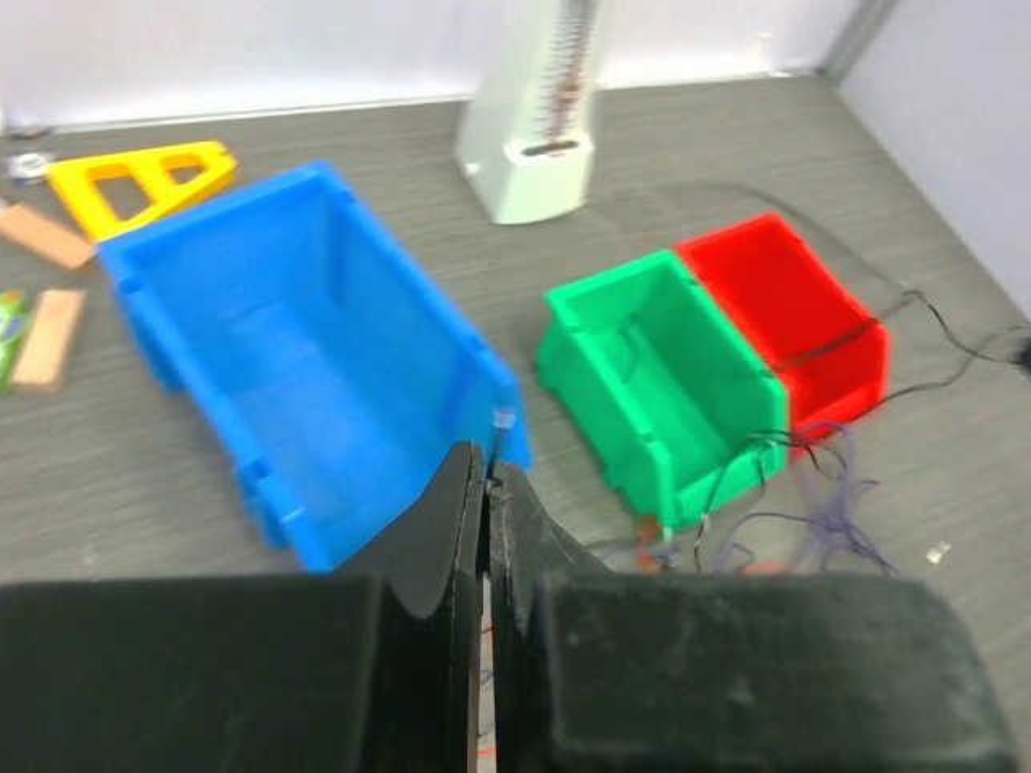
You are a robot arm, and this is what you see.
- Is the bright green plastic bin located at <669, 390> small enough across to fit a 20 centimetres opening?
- yes
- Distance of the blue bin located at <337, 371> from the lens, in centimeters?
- The depth is 50 centimetres.
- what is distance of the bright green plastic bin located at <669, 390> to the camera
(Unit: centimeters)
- The depth is 56 centimetres.
